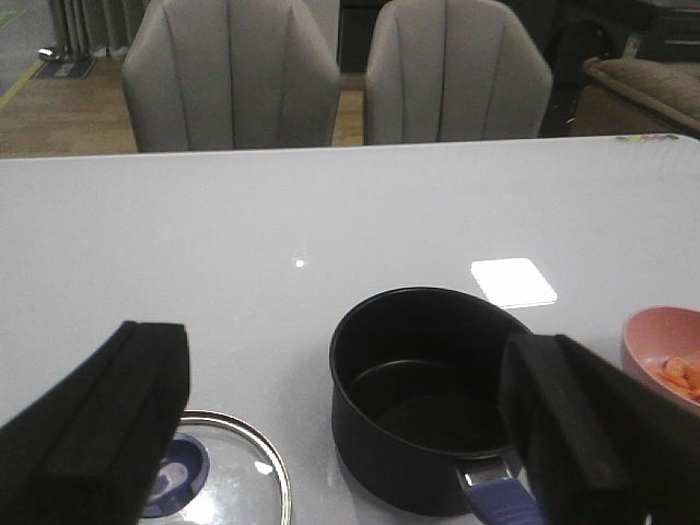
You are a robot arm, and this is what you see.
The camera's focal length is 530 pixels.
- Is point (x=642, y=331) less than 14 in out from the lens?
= No.
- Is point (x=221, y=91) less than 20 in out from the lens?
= No.
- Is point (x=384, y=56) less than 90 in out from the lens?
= Yes.
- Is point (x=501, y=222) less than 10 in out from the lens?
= No.
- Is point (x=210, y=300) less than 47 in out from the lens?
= Yes.
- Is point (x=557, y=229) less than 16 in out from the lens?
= No.
